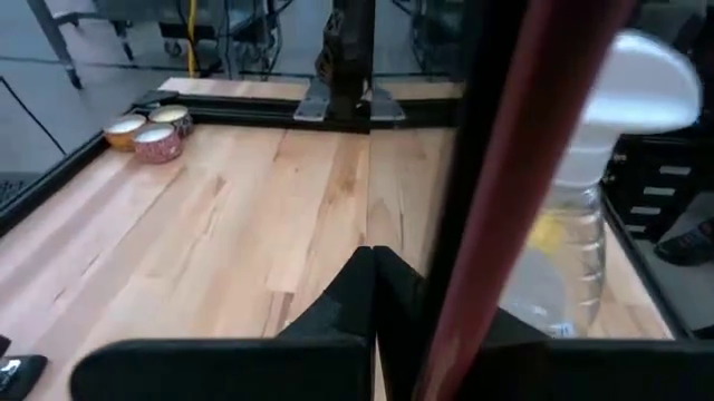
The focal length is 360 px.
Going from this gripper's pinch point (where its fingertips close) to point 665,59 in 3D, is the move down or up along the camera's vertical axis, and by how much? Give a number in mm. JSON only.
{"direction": "up", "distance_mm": 90}

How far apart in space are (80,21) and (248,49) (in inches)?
63.93

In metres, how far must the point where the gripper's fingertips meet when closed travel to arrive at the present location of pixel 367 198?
0.375

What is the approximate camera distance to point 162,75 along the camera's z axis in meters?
2.825

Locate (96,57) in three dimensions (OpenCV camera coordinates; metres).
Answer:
(-2.195, -1.225, 2.975)

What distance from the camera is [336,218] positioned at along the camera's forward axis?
456 millimetres

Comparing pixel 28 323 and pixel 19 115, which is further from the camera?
pixel 19 115

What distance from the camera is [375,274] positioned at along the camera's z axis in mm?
88

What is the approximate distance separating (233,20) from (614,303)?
2.842 metres

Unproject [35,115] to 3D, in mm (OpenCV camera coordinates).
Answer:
(-2072, -568, 2280)

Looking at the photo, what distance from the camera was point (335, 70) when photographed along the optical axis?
55.5cm

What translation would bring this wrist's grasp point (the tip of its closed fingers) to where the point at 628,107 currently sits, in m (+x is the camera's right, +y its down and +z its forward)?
(0.123, -0.067, 0.068)

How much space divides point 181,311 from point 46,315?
0.128m

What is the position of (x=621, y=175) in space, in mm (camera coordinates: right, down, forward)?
(444, -49, 606)

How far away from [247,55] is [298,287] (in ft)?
8.946

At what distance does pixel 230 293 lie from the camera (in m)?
0.369

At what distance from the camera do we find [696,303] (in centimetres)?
122.1

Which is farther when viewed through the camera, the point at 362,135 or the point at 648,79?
the point at 362,135

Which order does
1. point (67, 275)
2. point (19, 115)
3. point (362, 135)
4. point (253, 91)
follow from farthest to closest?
point (19, 115) → point (253, 91) → point (362, 135) → point (67, 275)

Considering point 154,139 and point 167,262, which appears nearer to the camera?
point 167,262

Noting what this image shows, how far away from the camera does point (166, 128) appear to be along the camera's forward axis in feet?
1.807

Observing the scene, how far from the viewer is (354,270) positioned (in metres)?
0.088

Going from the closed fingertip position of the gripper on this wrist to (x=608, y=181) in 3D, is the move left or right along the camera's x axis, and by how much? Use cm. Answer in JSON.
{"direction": "right", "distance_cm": 41.8}

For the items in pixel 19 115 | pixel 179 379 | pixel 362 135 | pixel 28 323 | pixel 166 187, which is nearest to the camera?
pixel 179 379

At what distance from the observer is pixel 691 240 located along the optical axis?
1321 mm

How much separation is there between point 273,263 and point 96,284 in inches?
7.23

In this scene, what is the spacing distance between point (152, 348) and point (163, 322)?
1.199 ft
